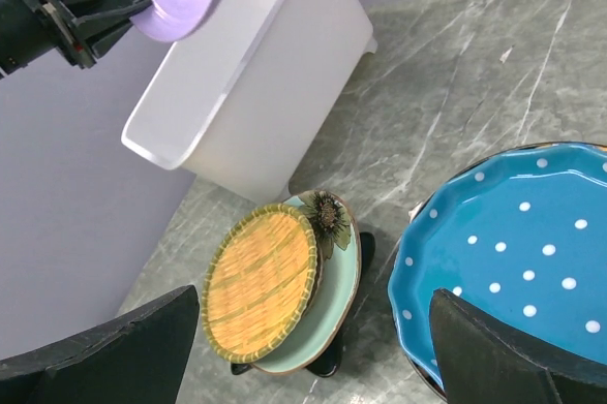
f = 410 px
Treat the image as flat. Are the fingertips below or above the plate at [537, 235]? In the image, the fingertips are below the plate at [537, 235].
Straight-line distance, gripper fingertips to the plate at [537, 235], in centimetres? Looks like 21.3cm.
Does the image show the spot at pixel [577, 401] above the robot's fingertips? No.
